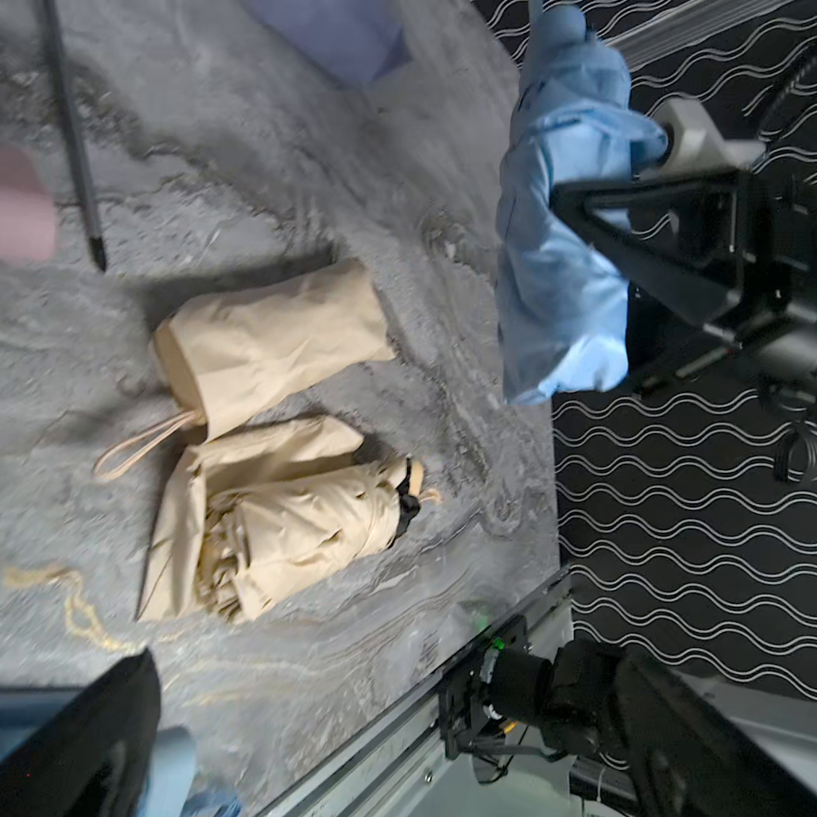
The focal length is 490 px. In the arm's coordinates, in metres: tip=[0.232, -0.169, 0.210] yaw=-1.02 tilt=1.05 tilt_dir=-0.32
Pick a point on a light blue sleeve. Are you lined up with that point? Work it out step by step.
Light blue sleeve: pixel (581, 137)
Going straight down, the gripper lands at: (28, 569)
Error right in the image ≈ 0.132 m
Error up in the image ≈ 0.178 m
Image right, in the arm's axes = (cos(yaw), sin(yaw)) = (cos(-1.02), sin(-1.02)) = (0.523, -0.852)
Image up, in the arm's axes = (-sin(yaw), cos(yaw)) = (0.852, 0.523)
Move = error right × image right + error up × image up = 0.132 × (0.523, -0.852) + 0.178 × (0.852, 0.523) = (0.221, -0.019) m
New position = tip + move = (0.232, -0.169) + (0.221, -0.019) = (0.453, -0.188) m
Length of the move = √(0.221² + (-0.019)²) = 0.222 m
Lined up (within 0.02 m)? 0.222 ≥ 0.02, so no
